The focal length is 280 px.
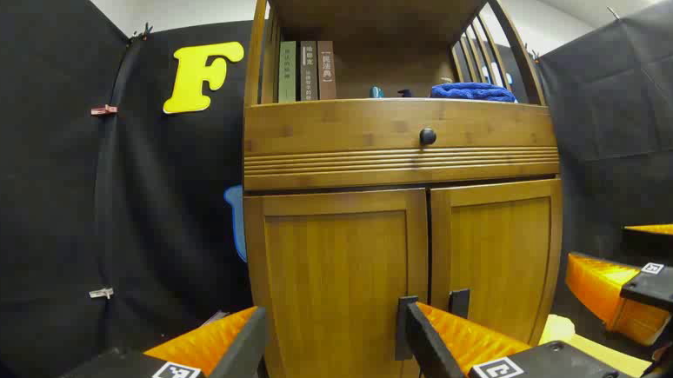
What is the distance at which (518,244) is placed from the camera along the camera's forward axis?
42.3 centimetres

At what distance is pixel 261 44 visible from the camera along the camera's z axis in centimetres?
47.4

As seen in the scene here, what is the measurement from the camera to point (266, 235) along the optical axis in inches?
16.41

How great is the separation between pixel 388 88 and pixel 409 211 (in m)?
0.58

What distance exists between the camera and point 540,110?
42.2cm

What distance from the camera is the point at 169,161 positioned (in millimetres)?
832

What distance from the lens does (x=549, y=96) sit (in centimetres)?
110.8

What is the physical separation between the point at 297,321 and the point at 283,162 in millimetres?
302

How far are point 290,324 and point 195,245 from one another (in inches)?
22.97

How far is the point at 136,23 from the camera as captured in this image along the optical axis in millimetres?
849

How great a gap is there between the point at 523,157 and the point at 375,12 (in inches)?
23.92

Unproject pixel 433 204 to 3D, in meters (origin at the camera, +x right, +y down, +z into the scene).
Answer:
(0.152, 0.029, 0.417)

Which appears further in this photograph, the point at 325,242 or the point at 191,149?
the point at 191,149

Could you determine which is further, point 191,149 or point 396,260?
point 191,149

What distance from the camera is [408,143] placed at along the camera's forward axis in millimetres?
419

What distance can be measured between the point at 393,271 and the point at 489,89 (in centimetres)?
46.3

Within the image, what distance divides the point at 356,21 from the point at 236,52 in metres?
0.48

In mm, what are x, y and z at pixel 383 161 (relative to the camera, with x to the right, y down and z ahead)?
(71, -48, 418)

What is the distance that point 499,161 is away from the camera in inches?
16.43

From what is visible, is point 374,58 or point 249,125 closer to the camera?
point 249,125

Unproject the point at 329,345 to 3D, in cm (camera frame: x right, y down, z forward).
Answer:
(-1.1, 31.1, 41.6)
